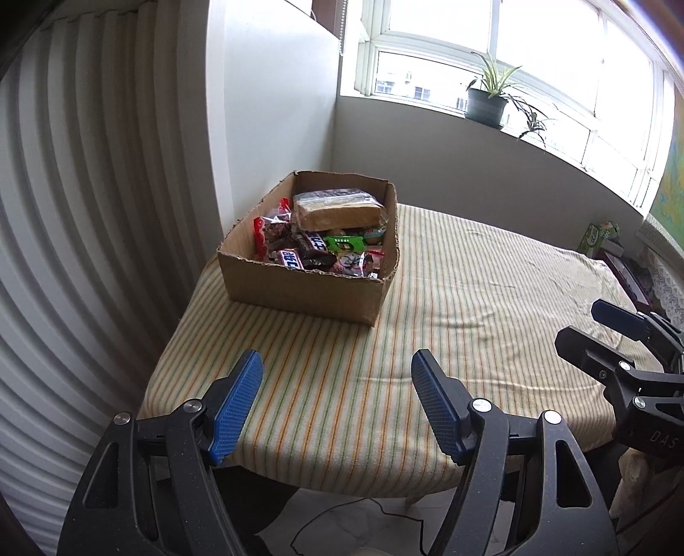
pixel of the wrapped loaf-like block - <338, 212>
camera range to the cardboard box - 23.1 cm
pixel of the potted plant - <487, 105>
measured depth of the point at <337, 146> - 79.9 cm
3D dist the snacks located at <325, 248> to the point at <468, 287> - 19.0 cm
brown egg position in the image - can't see any brown egg
